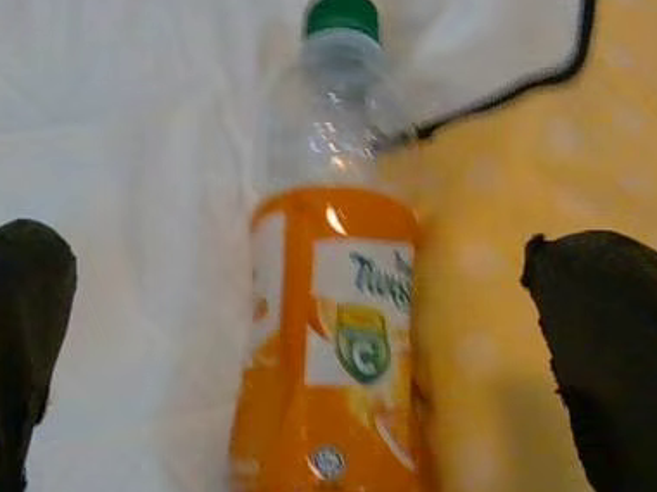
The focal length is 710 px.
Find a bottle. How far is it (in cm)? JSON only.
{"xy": [327, 456], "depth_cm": 16.9}
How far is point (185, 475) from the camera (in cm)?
21.0
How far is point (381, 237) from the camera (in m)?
0.20
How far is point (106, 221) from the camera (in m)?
0.25
